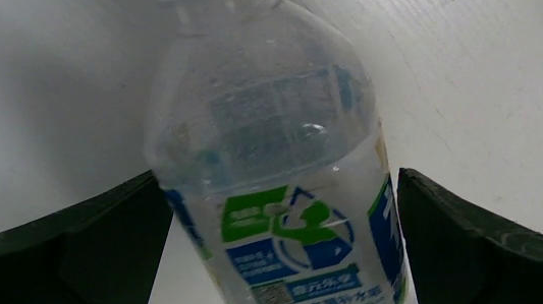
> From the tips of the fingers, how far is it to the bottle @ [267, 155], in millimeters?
55
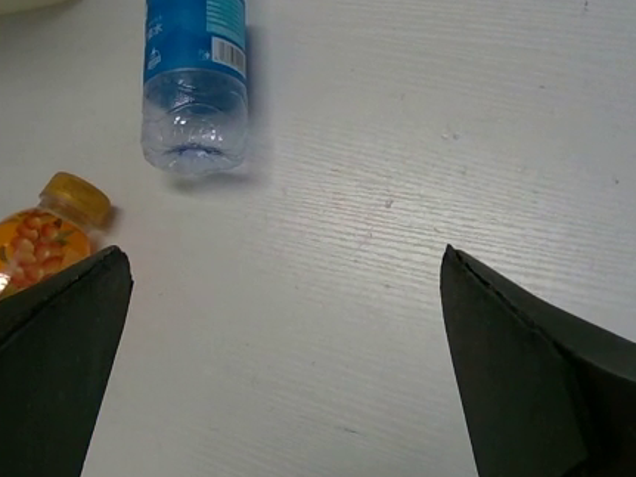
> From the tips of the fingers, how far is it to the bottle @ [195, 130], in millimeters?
194
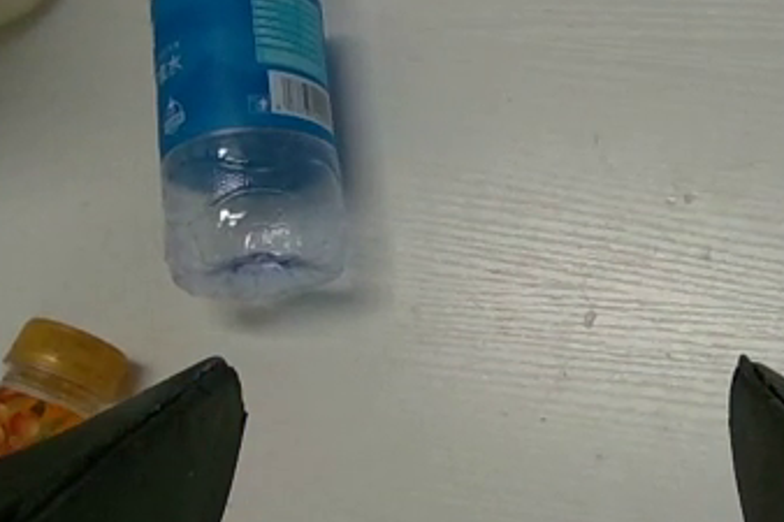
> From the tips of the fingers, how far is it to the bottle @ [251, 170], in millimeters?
190
